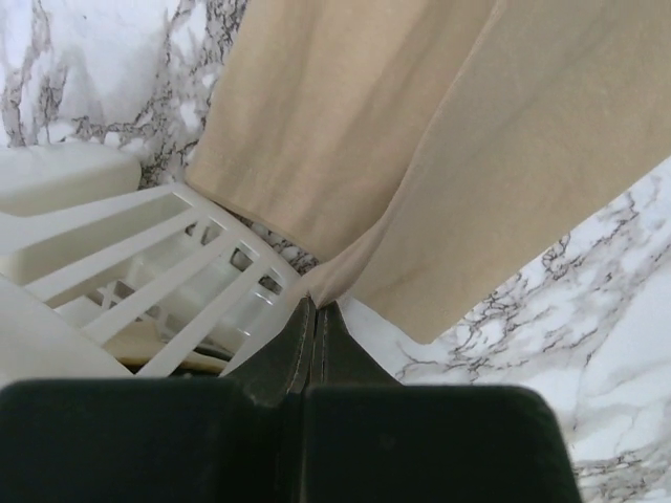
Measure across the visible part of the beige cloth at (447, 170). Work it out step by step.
True size ≈ 22.4 cm
Opposite edges: (189, 170), (648, 170)
Apparent size = 648 − 189 = 459 px
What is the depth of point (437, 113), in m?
0.190
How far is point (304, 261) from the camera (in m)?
0.246
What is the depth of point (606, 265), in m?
0.198
